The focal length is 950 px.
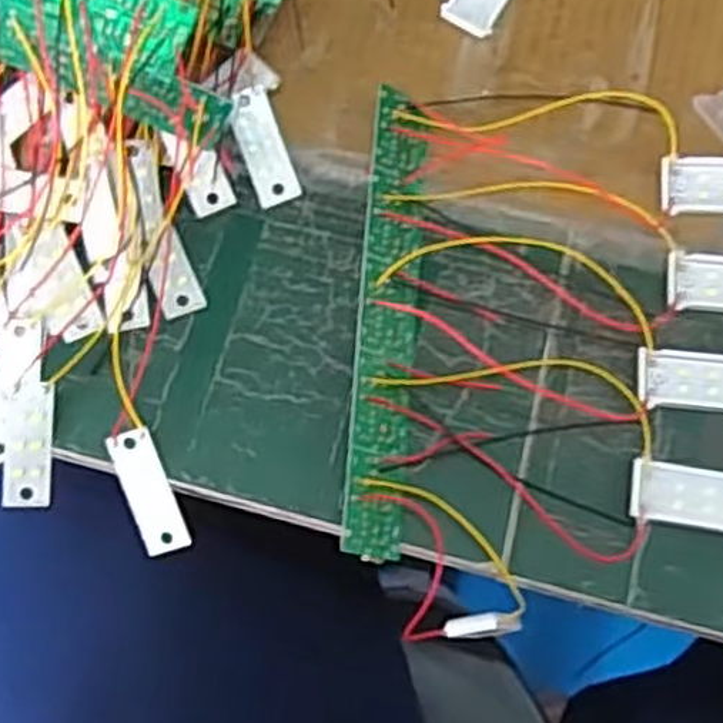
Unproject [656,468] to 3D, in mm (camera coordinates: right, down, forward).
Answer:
(101, 37, 340)

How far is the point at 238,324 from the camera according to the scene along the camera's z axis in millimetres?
352

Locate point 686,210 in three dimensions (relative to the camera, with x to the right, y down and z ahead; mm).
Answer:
(121, -57, 369)

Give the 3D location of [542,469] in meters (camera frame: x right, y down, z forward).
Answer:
(0.063, 0.038, 0.343)

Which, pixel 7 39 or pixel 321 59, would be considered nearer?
pixel 7 39

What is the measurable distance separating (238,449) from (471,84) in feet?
0.572

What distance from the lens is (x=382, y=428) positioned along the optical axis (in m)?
0.331

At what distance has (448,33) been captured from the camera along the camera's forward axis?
0.389 m

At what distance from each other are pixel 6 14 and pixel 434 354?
19.1cm

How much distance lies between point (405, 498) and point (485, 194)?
12.3 centimetres

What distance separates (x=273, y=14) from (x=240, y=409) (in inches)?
6.19

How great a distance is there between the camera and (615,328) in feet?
1.176

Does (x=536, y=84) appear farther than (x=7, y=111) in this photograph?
Yes

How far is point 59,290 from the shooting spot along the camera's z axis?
346mm

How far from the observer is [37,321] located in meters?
0.345

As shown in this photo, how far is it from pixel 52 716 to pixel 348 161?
268 mm

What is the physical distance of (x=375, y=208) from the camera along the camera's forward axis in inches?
13.71

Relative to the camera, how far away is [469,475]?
1.115ft

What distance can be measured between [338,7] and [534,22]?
79 millimetres

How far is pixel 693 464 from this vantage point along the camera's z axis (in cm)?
34.7
